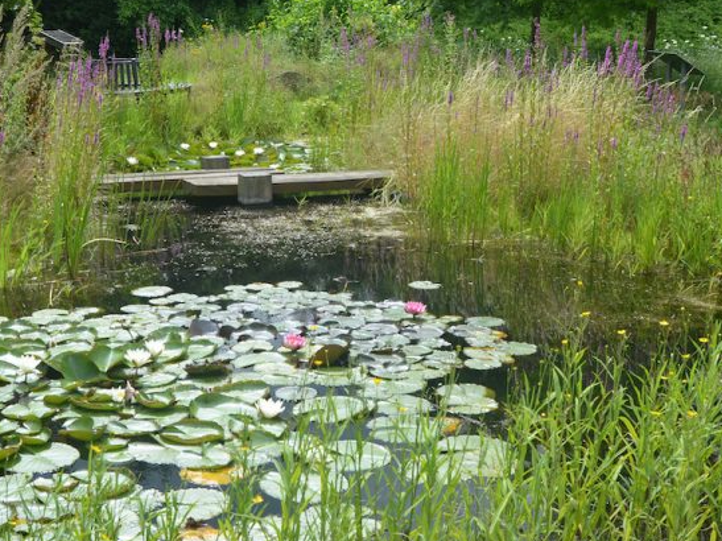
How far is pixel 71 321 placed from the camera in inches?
165

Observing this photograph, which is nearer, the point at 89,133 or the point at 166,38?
the point at 89,133

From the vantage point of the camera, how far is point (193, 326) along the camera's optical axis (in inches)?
164

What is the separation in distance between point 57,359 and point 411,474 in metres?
1.45

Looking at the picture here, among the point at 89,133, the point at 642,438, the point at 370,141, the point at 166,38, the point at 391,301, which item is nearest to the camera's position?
the point at 642,438

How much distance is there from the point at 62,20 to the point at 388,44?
36.7 ft

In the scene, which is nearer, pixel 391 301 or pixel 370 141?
pixel 391 301

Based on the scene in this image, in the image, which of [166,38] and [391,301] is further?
[166,38]

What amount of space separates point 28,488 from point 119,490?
0.81 ft

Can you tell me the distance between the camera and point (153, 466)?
291cm

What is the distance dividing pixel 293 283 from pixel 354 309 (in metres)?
0.55

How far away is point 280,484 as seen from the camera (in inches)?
92.6

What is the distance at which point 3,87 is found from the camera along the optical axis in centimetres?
526

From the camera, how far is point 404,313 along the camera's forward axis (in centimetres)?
439

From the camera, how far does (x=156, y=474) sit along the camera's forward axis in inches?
112

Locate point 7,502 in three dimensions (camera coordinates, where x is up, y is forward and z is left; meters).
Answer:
(-0.59, 2.57, 0.90)

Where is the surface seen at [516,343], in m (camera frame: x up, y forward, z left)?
(-0.29, 4.02, -0.61)

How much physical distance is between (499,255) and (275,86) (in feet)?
21.0

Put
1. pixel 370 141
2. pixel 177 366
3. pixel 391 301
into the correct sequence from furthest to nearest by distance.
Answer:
pixel 370 141
pixel 391 301
pixel 177 366

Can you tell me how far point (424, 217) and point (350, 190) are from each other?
1.30m

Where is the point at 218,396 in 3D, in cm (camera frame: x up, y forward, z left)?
(-40, 326, 46)

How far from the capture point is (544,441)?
9.33ft

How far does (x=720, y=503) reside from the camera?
2.71 m
